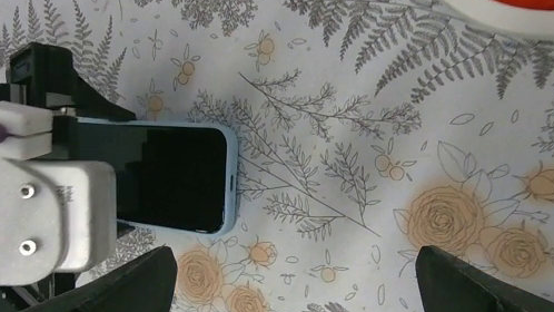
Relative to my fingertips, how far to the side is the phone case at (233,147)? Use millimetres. 40 left
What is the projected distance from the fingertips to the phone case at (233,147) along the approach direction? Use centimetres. 13.2
